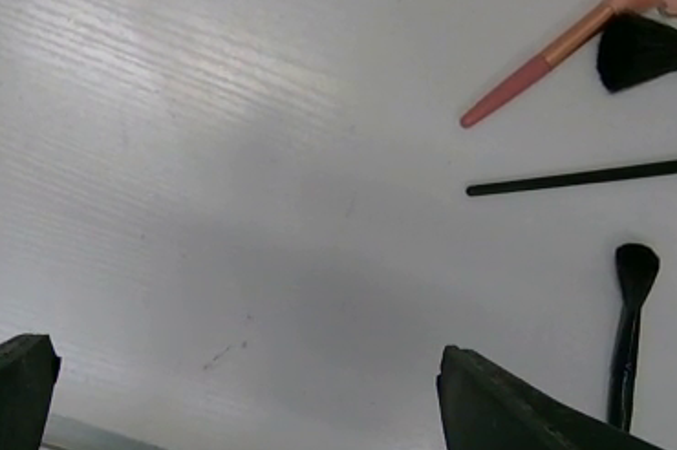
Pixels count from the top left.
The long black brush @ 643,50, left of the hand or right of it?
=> right
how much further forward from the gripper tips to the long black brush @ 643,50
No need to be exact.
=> 9 inches
